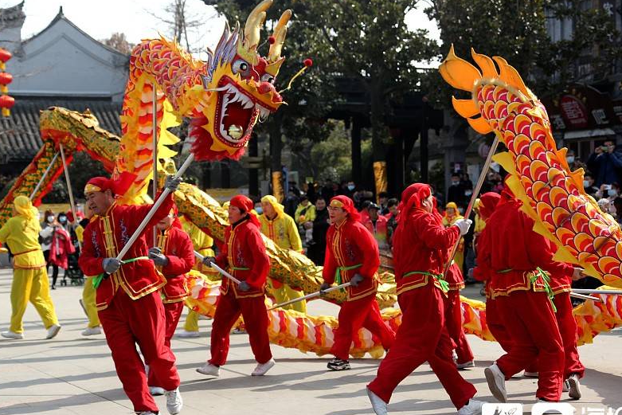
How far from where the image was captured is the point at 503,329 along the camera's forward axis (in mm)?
6704

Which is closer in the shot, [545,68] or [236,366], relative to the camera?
[236,366]

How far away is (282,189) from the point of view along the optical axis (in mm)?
20364

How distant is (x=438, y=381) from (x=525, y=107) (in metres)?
2.31

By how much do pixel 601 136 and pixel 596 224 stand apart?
14679 millimetres

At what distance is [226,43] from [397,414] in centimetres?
297

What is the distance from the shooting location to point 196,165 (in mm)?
23767

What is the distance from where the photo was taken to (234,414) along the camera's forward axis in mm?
6396

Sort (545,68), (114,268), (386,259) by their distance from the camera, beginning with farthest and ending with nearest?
1. (545,68)
2. (386,259)
3. (114,268)

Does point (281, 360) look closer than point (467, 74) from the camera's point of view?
No

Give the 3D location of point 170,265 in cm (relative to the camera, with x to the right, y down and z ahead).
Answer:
(-94, 39, 645)

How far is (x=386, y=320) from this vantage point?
8.60 metres

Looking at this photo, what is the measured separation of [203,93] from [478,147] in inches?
665

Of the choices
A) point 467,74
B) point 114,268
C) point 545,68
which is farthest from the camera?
point 545,68

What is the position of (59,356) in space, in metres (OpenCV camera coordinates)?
(-2.35, 1.39, 9.10)

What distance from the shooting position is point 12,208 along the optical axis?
10.7 m

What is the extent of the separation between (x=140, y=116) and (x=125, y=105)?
0.24 meters

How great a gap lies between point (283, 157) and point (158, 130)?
19.8 metres

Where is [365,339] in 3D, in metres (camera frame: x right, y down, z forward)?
(0.47, 1.14, 8.40)

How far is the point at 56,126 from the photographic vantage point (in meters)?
10.7

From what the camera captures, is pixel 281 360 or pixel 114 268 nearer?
pixel 114 268

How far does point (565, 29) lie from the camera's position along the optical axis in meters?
21.7

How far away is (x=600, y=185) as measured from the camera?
47.9 feet
